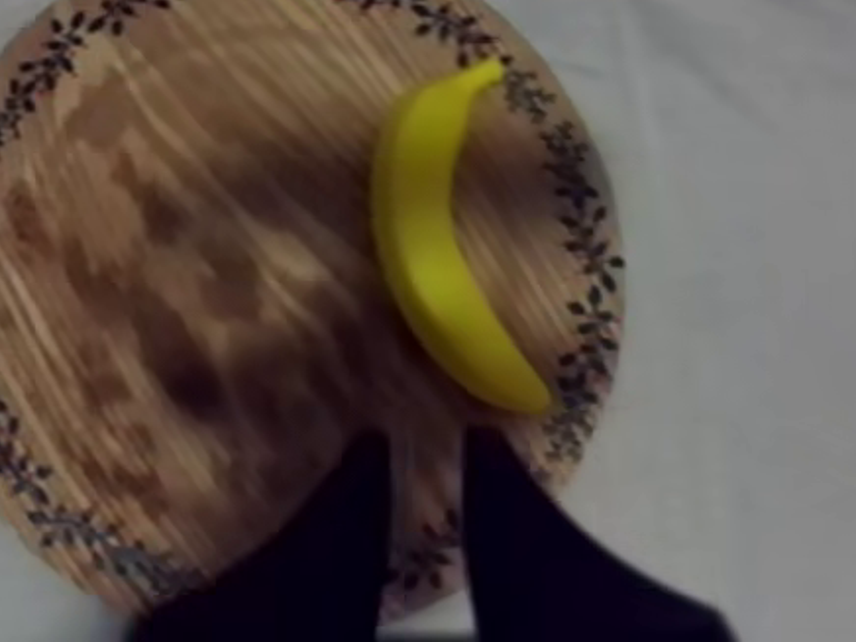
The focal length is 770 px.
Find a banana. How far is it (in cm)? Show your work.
Position in the image: (452, 321)
Opposite edges: (428, 82), (473, 393)
Size in pixels = √((473 - 428)² + (393 - 82)²) = 314 px
Real size ≈ 12.5 cm
Distance from the camera = focal length × real size / size in pixels = 770 × 12.5 / 314 = 30.7 cm
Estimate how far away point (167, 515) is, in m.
0.28
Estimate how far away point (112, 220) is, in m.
0.29
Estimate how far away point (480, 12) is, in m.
0.33
